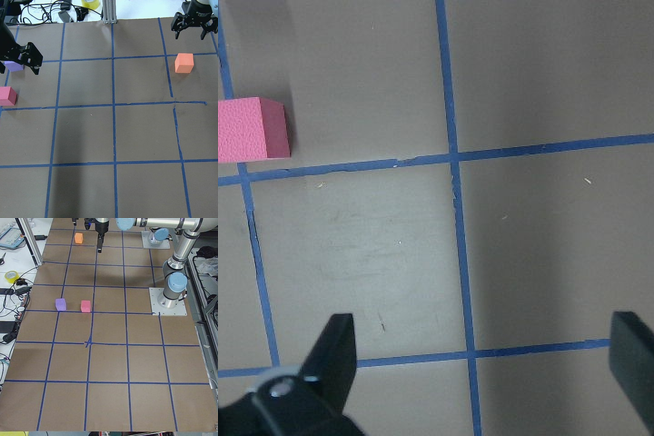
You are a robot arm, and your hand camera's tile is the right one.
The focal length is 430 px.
Image vertical correction to aim the jaws at the pinkish-red block at column 243, row 129: Up
the pinkish-red block at column 243, row 129 z-depth: 41 cm
end effector lateral offset to the pinkish-red block at column 243, row 129: Left: 22 cm
